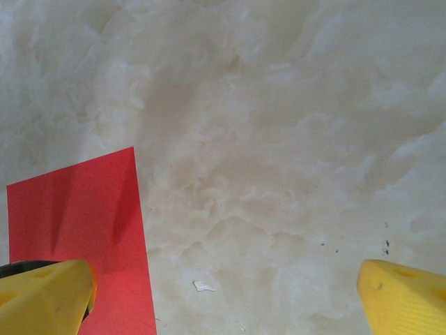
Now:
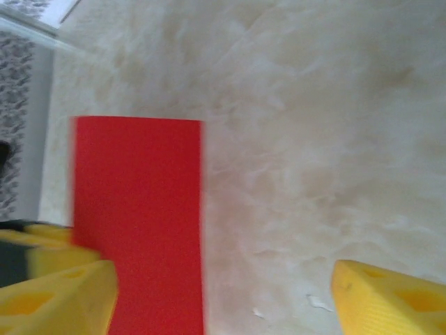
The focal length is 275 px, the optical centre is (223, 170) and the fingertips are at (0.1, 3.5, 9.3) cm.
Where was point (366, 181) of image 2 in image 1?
[221, 162]
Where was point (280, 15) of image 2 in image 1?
[129, 16]
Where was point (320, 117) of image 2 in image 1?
[176, 110]
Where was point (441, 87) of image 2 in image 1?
[262, 70]
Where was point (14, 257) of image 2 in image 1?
out of view
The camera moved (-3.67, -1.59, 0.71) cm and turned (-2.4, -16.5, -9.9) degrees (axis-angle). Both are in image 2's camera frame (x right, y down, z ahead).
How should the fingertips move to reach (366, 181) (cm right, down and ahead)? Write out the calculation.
Match in image 1: (221, 162)
Lens distortion: small
Without the rotation = (221, 162) rotated by (2.4, 16.5, 9.9) degrees = (305, 157)
Disparity in x = 305 - 366 = -61 px
Pixels from centre = 305 - 223 = 82 px
Depth = (focal length × move right - pixels from centre × move ahead) / disparity = (275 × (-3.67) - 82 × 0.71) / (-61) = (-1009.25 - 58.22) / (-61) = -1067.47 / (-61) = 17.5 cm
Right of the camera = (x - centre x) × depth / focal length = (366 - 223) × 17.5 / 275 = 9.1 cm
Down from the camera = (y - centre y) × depth / focal length = (181 - 170) × 17.5 / 275 = 0.7 cm
Offset = (right, down, depth) - fingertips = (9.1, 0.7, 17.5) - (0.1, 3.5, 9.3) = (9.0, -2.8, 8.2) cm
Between the fingers? no
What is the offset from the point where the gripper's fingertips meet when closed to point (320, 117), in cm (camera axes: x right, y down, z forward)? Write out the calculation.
Match in image 1: (176, 110)
Lens distortion: small
Without the rotation = (176, 110) rotated by (2.4, 16.5, 9.9) degrees = (267, 98)
Disparity in x = 267 - 320 = -53 px
Pixels from centre = 267 - 223 = 44 px
Depth = (focal length × move right - pixels from centre × move ahead) / disparity = (275 × (-3.67) - 44 × 0.71) / (-53) = (-1009.25 - 31.24) / (-53) = -1040.49 / (-53) = 19.6 cm
Right of the camera = (x - centre x) × depth / focal length = (320 - 223) × 19.6 / 275 = 6.9 cm
Down from the camera = (y - centre y) × depth / focal length = (117 - 170) × 19.6 / 275 = -3.8 cm
Offset = (right, down, depth) - fingertips = (6.9, -3.8, 19.6) - (0.1, 3.5, 9.3) = (6.8, -7.3, 10.3) cm
Between the fingers? no
